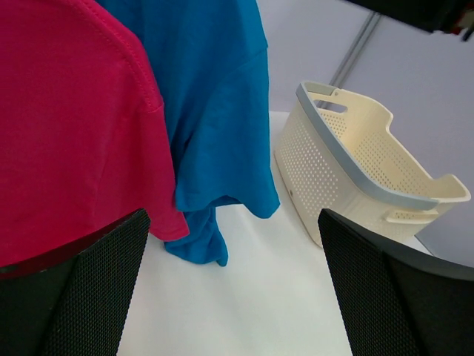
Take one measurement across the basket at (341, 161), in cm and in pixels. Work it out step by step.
True size ≈ 36.5 cm
Edges: (289, 114), (412, 236)
Apparent size = √((412 - 289)² + (236 - 114)²) = 173 px
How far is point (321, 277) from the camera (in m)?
0.526
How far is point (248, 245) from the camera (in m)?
0.524
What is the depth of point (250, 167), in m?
0.296
